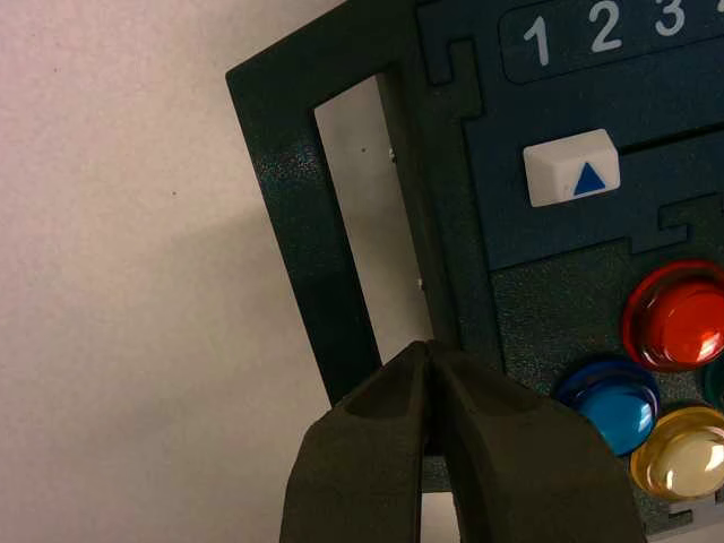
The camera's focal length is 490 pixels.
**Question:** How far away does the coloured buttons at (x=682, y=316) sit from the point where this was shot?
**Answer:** Along the camera's viewing axis, the coloured buttons at (x=682, y=316) is 4.6 inches out.

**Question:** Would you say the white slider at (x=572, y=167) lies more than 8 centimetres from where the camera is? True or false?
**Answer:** true

